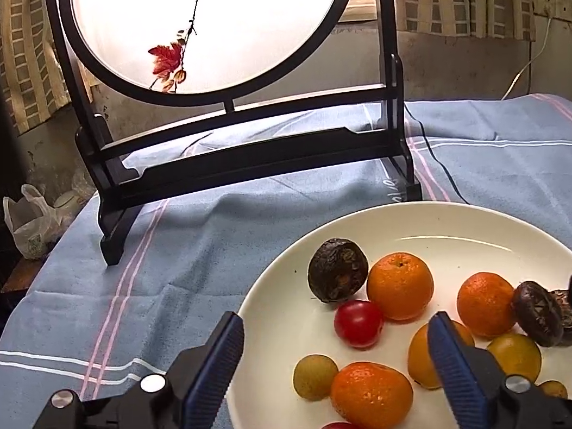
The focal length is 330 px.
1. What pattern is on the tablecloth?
It has thin pink and white stripes running across it.
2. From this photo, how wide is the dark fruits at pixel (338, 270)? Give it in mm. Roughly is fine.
38 mm.
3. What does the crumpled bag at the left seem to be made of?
Thin plastic
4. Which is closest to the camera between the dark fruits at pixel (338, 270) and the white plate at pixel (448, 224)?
The dark fruits.
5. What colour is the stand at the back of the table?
Black
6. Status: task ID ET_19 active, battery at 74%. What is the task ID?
ET_19
